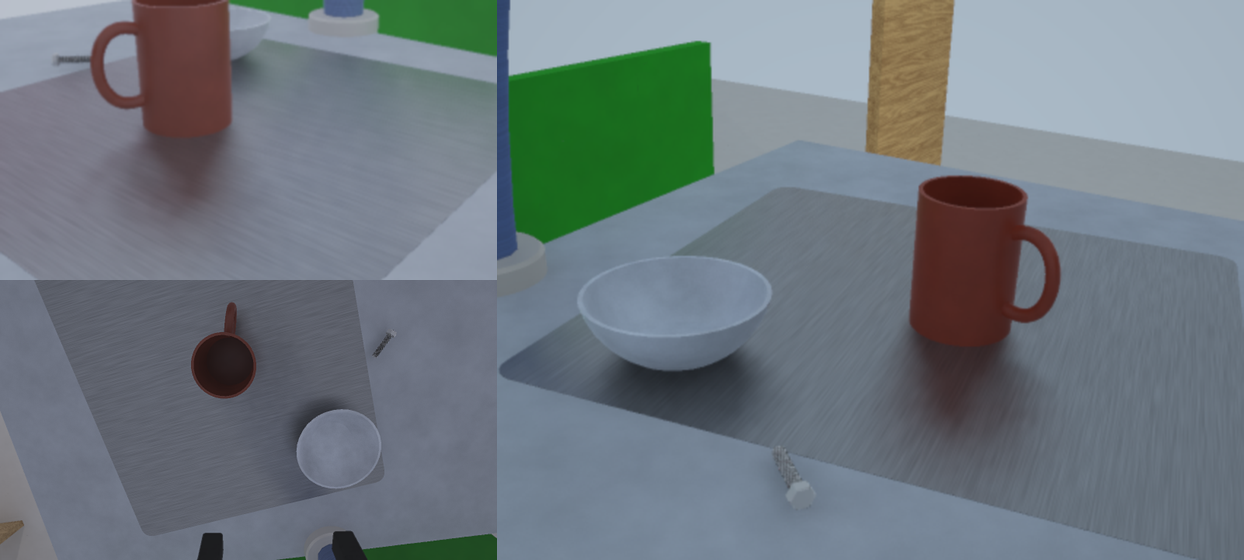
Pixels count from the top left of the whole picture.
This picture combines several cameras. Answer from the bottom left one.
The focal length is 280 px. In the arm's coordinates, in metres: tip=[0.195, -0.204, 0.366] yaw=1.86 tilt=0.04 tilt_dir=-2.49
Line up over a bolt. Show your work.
Bolt: at (384, 343)
Where the gripper would land: (256, 391)
Error right in the picture: about 0.179 m
Error up in the picture: about 0.069 m
Picture right, in the arm's axes = (cos(yaw), sin(yaw)) = (cos(1.86), sin(1.86)) = (-0.285, 0.958)
Picture up, in the arm's axes = (-sin(yaw), cos(yaw)) = (-0.958, -0.285)
Move = error right * picture right + error up * picture up = 0.179 * (-0.285, 0.958) + 0.069 * (-0.958, -0.285) = (-0.117, 0.152) m
New position = tip + move = (0.195, -0.204) + (-0.117, 0.152) = (0.078, -0.052) m
Distance to move = sqrt((-0.117)^2 + 0.152^2) = 0.192 m
Lined up to begin with (within 0.02 m)? 0.192 >= 0.02, so no
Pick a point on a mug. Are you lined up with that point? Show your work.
Mug: at (224, 361)
Where the gripper would land: (256, 391)
Error right in the picture: about -0.048 m
Error up in the picture: about 0.046 m
Picture right, in the arm's axes = (cos(yaw), sin(yaw)) = (cos(1.86), sin(1.86)) = (-0.285, 0.958)
Picture up, in the arm's axes = (-sin(yaw), cos(yaw)) = (-0.958, -0.285)
Move = error right * picture right + error up * picture up = -0.048 * (-0.285, 0.958) + 0.046 * (-0.958, -0.285) = (-0.030, -0.059) m
New position = tip + move = (0.195, -0.204) + (-0.030, -0.059) = (0.165, -0.263) m
Distance to move = sqrt((-0.030)^2 + (-0.059)^2) = 0.066 m
Lined up (within 0.02 m)? 0.066 >= 0.02, so no
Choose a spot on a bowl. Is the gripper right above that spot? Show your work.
Bowl: at (338, 449)
Where the gripper would land: (256, 391)
Error right in the picture: about 0.128 m
Error up in the picture: about -0.092 m
Picture right, in the arm's axes = (cos(yaw), sin(yaw)) = (cos(1.86), sin(1.86)) = (-0.285, 0.958)
Picture up, in the arm's axes = (-sin(yaw), cos(yaw)) = (-0.958, -0.285)
Move = error right * picture right + error up * picture up = 0.128 * (-0.285, 0.958) + (-0.092) * (-0.958, -0.285) = (0.052, 0.149) m
New position = tip + move = (0.195, -0.204) + (0.052, 0.149) = (0.247, -0.055) m
Distance to move = sqrt(0.052^2 + 0.149^2) = 0.158 m
Lined up (within 0.02 m)? 0.158 >= 0.02, so no
